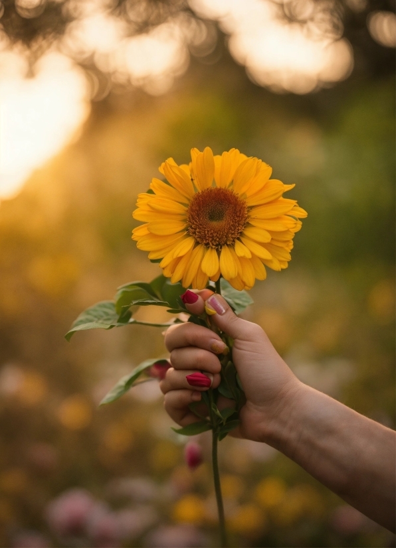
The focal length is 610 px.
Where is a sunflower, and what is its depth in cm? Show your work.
Position in the image: (217, 219)
Edge pixels: (133, 217), (301, 223)
Span in pixels = sqrt((301 - 133)**2 + (223 - 217)**2) = 168 px
True span ~ 14.0 cm
Distance from the camera = focal length * true span / span in pixels = 610 * 14.0 / 168 = 50.8 cm
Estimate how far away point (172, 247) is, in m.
0.51
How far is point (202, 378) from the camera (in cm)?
52.9
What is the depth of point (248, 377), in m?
0.57
